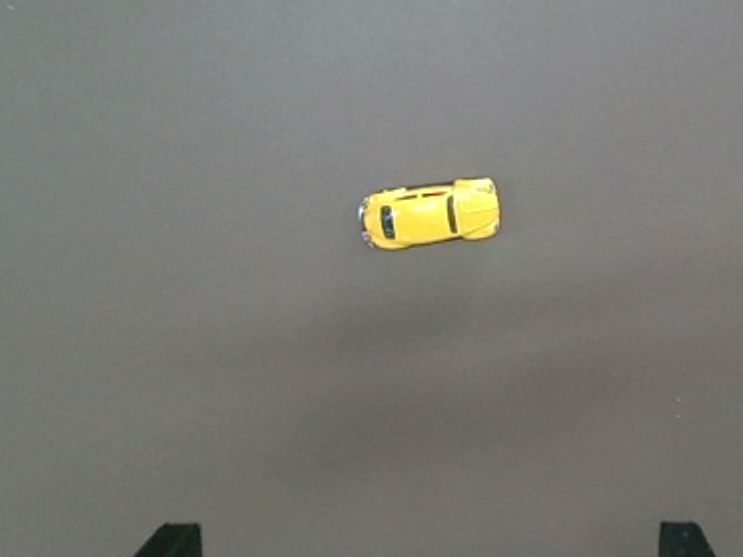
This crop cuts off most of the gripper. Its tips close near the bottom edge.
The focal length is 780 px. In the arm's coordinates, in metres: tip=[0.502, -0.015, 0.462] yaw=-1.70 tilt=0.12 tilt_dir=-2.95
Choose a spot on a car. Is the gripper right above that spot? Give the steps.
Car: pixel (430, 214)
Spot straight below the gripper: (445, 206)
Offset right in the image ≈ -0.011 m
Offset up in the image ≈ -0.006 m
Image right, in the arm's axes = (cos(yaw), sin(yaw)) = (cos(-1.70), sin(-1.70)) = (-0.129, -0.992)
Image up, in the arm's axes = (-sin(yaw), cos(yaw)) = (0.992, -0.129)
Move = offset right × image right + offset up × image up = -0.011 × (-0.129, -0.992) + (-0.006) × (0.992, -0.129) = (-0.005, 0.012) m
Target = tip + move = (0.502, -0.015) + (-0.005, 0.012) = (0.497, -0.003) m
Distance to move = √((-0.005)² + 0.012²) = 0.013 m
Lined up (within 0.02 m)? 0.013 < 0.02, so yes
